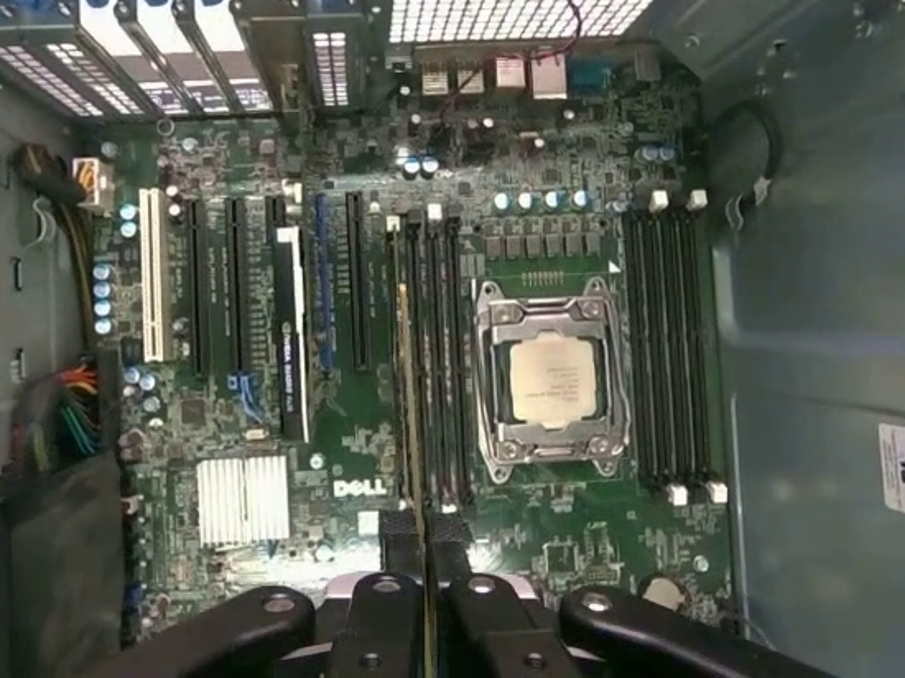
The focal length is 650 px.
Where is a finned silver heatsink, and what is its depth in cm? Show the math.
Position in the image: (242, 492)
Edges: (199, 502), (288, 498)
Size in pixels = sqrt((288 - 199)^2 + (502 - 498)^2) = 89 px
Real size: about 4.3 cm
Distance from the camera = focal length * real size / size in pixels = 650 * 4.3 / 89 = 31.4 cm
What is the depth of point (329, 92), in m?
0.31
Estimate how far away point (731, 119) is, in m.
0.31
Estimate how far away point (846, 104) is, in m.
0.24
